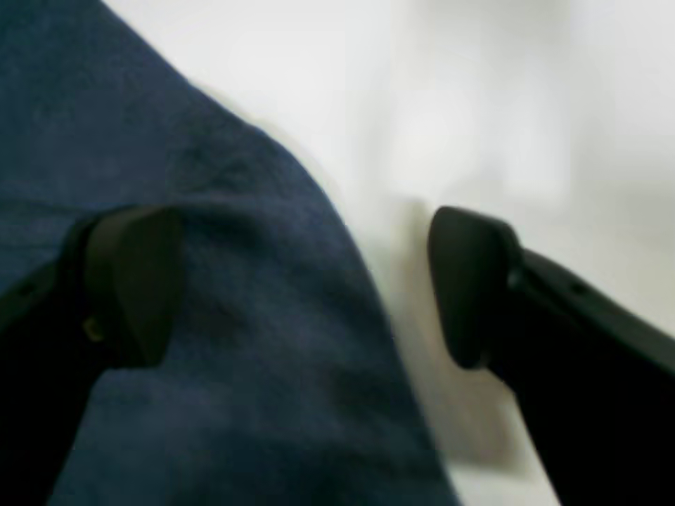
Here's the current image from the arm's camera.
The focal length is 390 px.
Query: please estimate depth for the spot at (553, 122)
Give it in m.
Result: Around 0.132 metres.
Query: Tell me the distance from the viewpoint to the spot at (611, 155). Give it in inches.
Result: 5.1 inches or so.
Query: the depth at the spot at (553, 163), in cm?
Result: Approximately 13.2 centimetres.
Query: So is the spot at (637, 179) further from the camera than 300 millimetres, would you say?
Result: no
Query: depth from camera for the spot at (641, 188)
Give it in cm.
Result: The depth is 12.9 centimetres.
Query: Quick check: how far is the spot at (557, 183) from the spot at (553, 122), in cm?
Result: Straight line: 2.0 centimetres.
